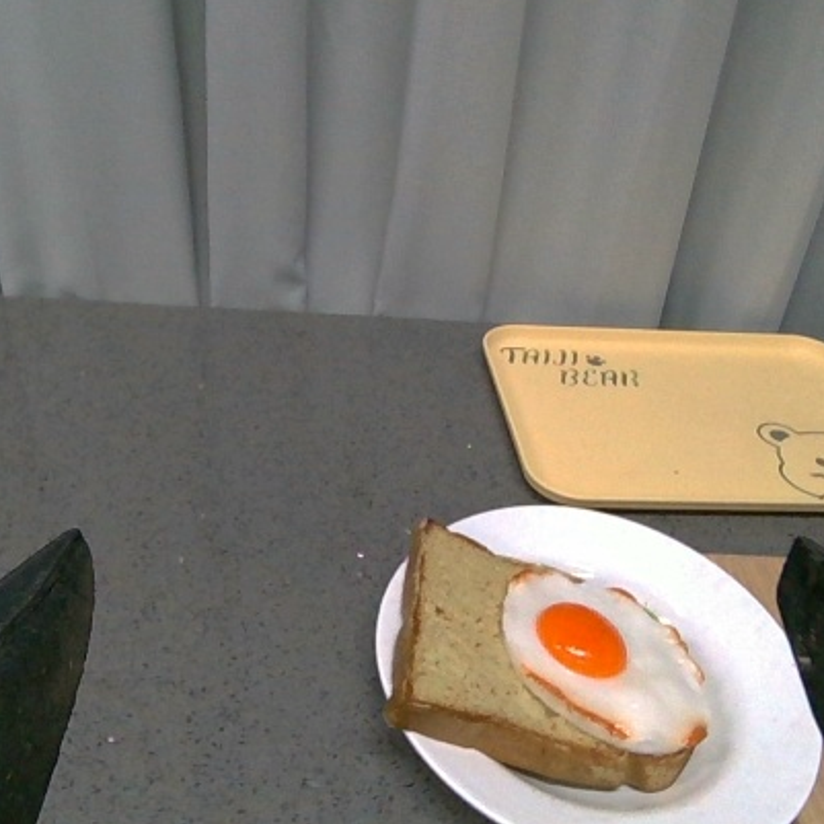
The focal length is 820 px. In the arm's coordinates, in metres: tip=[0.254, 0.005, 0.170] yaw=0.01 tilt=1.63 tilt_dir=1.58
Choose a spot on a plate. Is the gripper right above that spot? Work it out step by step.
Plate: pixel (740, 790)
Going straight down, the gripper lands: below the picture
Gap right in the picture: about 0.161 m
Gap up in the picture: about 0.151 m
Picture right, in the arm's axes = (cos(yaw), sin(yaw)) = (cos(0.01), sin(0.01)) = (1.000, 0.010)
Picture up, in the arm's axes = (-sin(yaw), cos(yaw)) = (-0.010, 1.000)
Move = gap right * picture right + gap up * picture up = 0.161 * (1.000, 0.010) + 0.151 * (-0.010, 1.000) = (0.159, 0.153) m
Goal = tip + move = (0.254, 0.005) + (0.159, 0.153) = (0.413, 0.158) m
Length of the move = sqrt(0.159^2 + 0.153^2) = 0.221 m
Lined up (within 0.02 m)? 0.221 >= 0.02, so no
